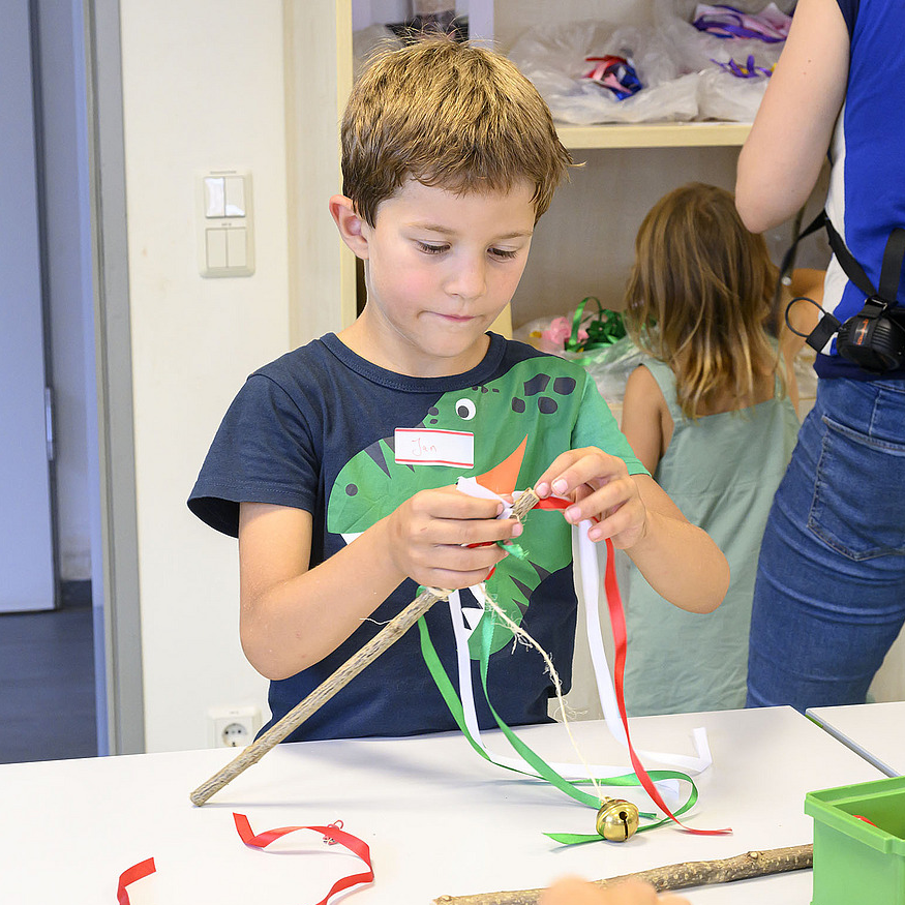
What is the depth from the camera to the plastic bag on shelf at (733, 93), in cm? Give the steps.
Opposite edges: (698, 85), (767, 85)
Real span across the line of sight ≈ 11.8 cm
Span in pixels = 767 − 698 = 69 px
Focal length ≈ 1370 px
Distance from the camera = focal length × real span / span in pixels = 1370 × 11.8 / 69 = 234.3 cm
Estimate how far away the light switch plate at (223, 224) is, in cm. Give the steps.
Opposite edges: (225, 171), (227, 277)
Real span across the line of sight ≈ 17.7 cm
Span in pixels = √((227 − 225)² + (277 − 171)²) = 106 px
Distance from the camera = focal length × real span / span in pixels = 1370 × 17.7 / 106 = 228.8 cm
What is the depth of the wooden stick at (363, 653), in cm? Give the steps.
Opposite edges: (196, 805), (537, 497)
Real span across the line of sight ≈ 36.0 cm
Span in pixels = √((537 − 196)² + (805 − 497)²) = 460 px
Distance from the camera = focal length × real span / span in pixels = 1370 × 36.0 / 460 = 107.2 cm
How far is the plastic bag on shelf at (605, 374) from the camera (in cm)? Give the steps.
Opposite edges: (570, 352), (614, 404)
Real span across the line of sight ≈ 11.6 cm
Span in pixels = √((614 − 570)² + (404 − 352)²) = 68 px
Distance from the camera = focal length × real span / span in pixels = 1370 × 11.6 / 68 = 233.7 cm
